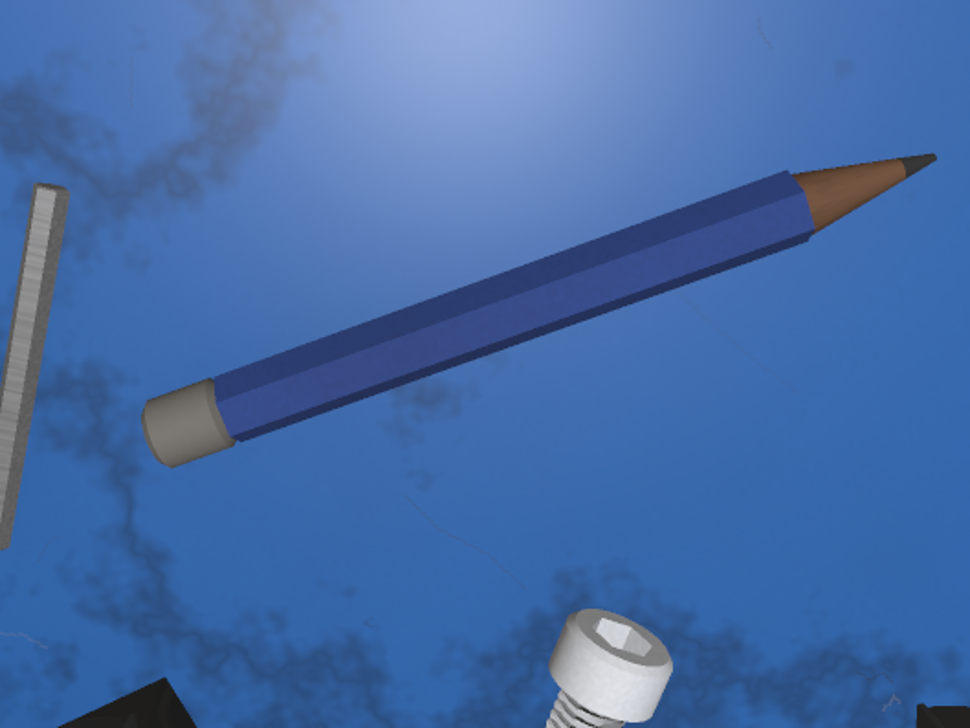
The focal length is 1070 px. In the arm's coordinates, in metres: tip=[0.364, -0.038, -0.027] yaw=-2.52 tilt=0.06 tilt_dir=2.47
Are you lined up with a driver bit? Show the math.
Driver bit: at (22, 365)
Going straight down, the gripper lands at: (494, 582)
Error right in the picture ≈ -0.063 m
Error up in the picture ≈ 0.035 m
Picture right, in the arm's axes = (cos(yaw), sin(yaw)) = (cos(-2.52), sin(-2.52)) = (-0.813, -0.582)
Picture up, in the arm's axes = (-sin(yaw), cos(yaw)) = (0.582, -0.813)
Move = error right × picture right + error up × picture up = -0.063 × (-0.813, -0.582) + 0.035 × (0.582, -0.813) = (0.072, 0.008) m
New position = tip + move = (0.364, -0.038) + (0.072, 0.008) = (0.436, -0.030) m
Distance to move = √(0.072² + 0.008²) = 0.072 m
Lined up (within 0.02 m)? 0.072 ≥ 0.02, so no
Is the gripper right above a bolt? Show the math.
Bolt: at (600, 686)
Going straight down, the gripper lands at: (494, 582)
Error right in the picture ≈ 0.013 m
Error up in the picture ≈ -0.008 m
Picture right, in the arm's axes = (cos(yaw), sin(yaw)) = (cos(-2.52), sin(-2.52)) = (-0.813, -0.582)
Picture up, in the arm's axes = (-sin(yaw), cos(yaw)) = (0.582, -0.813)
Move = error right × picture right + error up × picture up = 0.013 × (-0.813, -0.582) + (-0.008) × (0.582, -0.813) = (-0.015, -0.001) m
New position = tip + move = (0.364, -0.038) + (-0.015, -0.001) = (0.349, -0.039) m
Distance to move = √((-0.015)² + (-0.001)²) = 0.015 m
Lined up (within 0.02 m)? 0.015 < 0.02, so yes
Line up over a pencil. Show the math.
Pencil: at (512, 307)
Going straight down, the gripper lands at: (494, 582)
Error right in the picture ≈ 0.002 m
Error up in the picture ≈ 0.043 m
Picture right, in the arm's axes = (cos(yaw), sin(yaw)) = (cos(-2.52), sin(-2.52)) = (-0.813, -0.582)
Picture up, in the arm's axes = (-sin(yaw), cos(yaw)) = (0.582, -0.813)
Move = error right × picture right + error up × picture up = 0.002 × (-0.813, -0.582) + 0.043 × (0.582, -0.813) = (0.023, -0.036) m
New position = tip + move = (0.364, -0.038) + (0.023, -0.036) = (0.387, -0.074) m
Distance to move = √(0.023² + (-0.036)²) = 0.043 m
Lined up already (within 0.02 m)? 0.043 ≥ 0.02, so no
